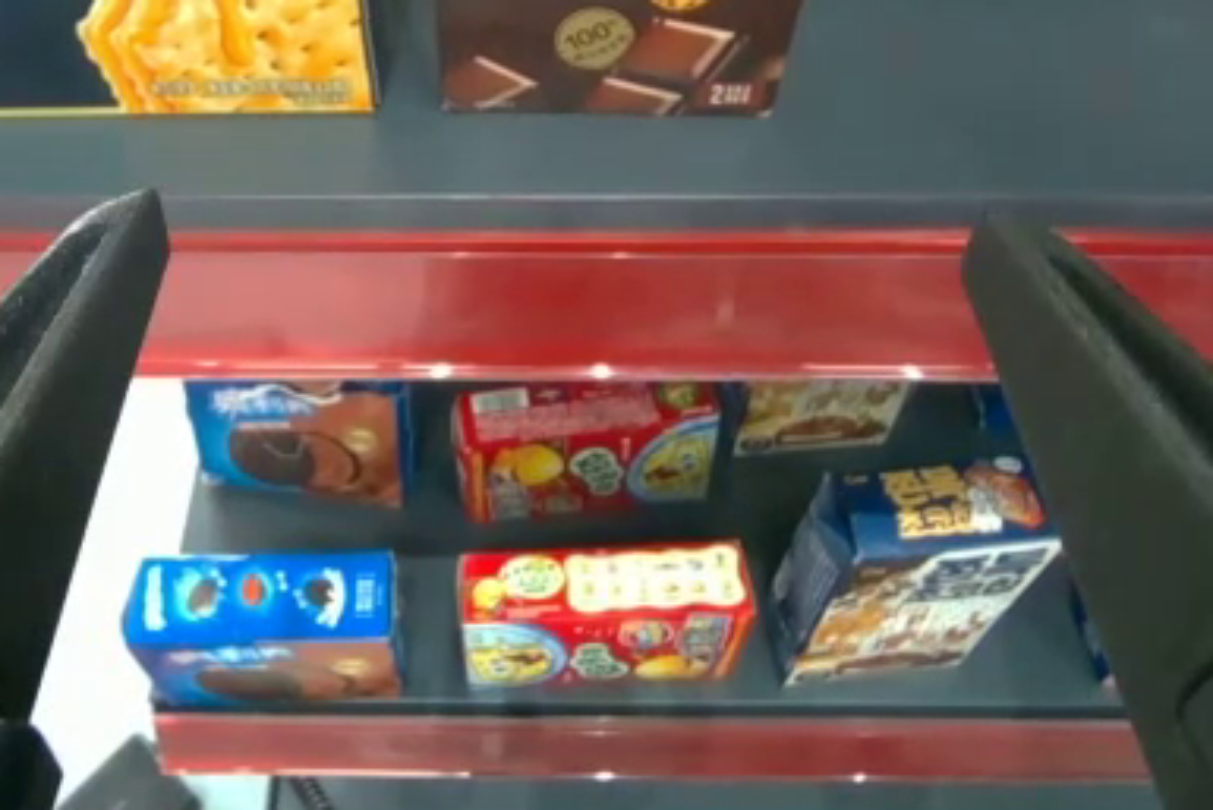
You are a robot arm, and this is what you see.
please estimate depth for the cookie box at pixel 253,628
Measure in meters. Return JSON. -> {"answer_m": 0.532}
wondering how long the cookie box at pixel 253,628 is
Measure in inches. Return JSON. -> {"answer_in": 5.5}
